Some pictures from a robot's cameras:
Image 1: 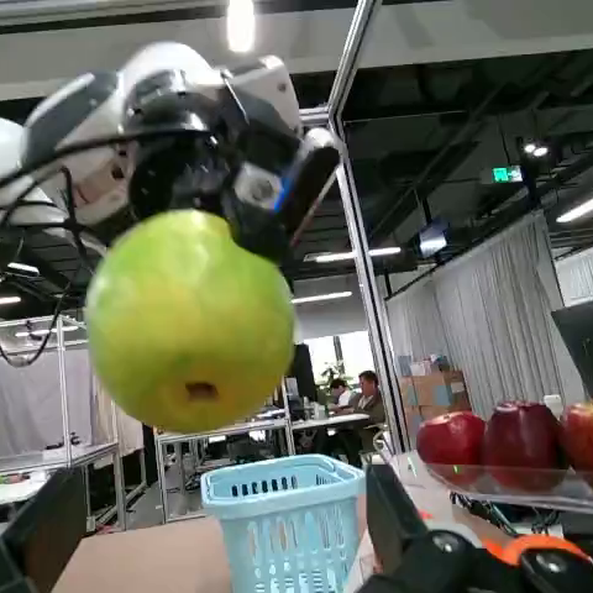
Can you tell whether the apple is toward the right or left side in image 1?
left

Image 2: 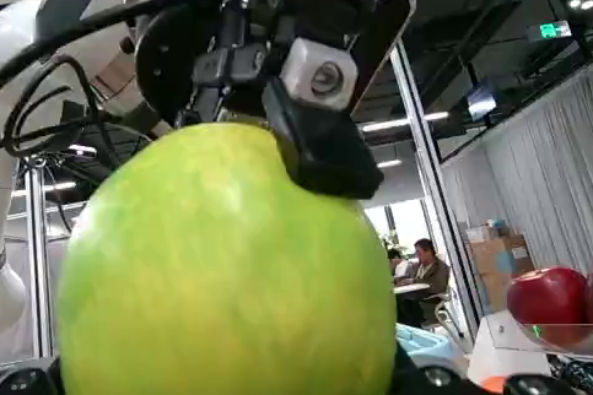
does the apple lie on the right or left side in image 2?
right

